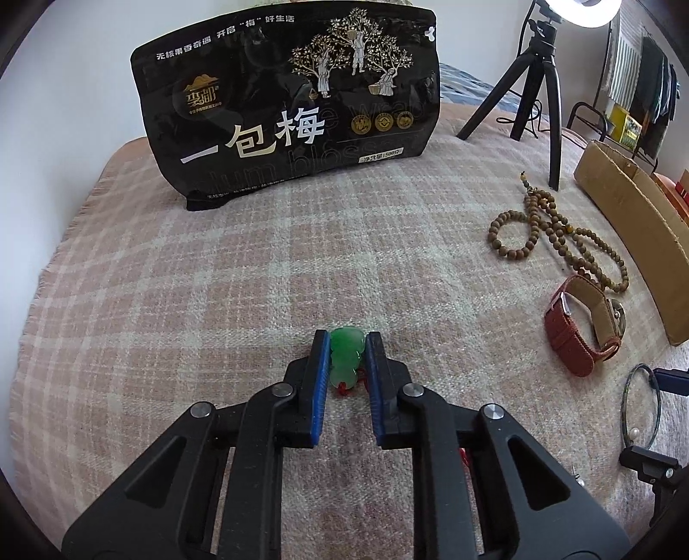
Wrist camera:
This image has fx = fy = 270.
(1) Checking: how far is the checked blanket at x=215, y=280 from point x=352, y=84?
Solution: 170mm
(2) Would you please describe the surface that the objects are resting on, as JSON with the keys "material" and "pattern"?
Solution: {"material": "cloth", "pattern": "checked"}
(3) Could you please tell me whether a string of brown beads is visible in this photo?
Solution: Yes, a string of brown beads is visible on the right side.
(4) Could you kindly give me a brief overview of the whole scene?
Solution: A black gripper is holding a small green object above a pinkish-beige cloth, with a black package bearing Chinese writing standing at the back. To the right are a string of beads, a watch with a reddish strap and a long cardboard box. A black tripod with a bright light and some hanging clothes can be seen in the background.
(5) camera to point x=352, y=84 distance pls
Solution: 166mm
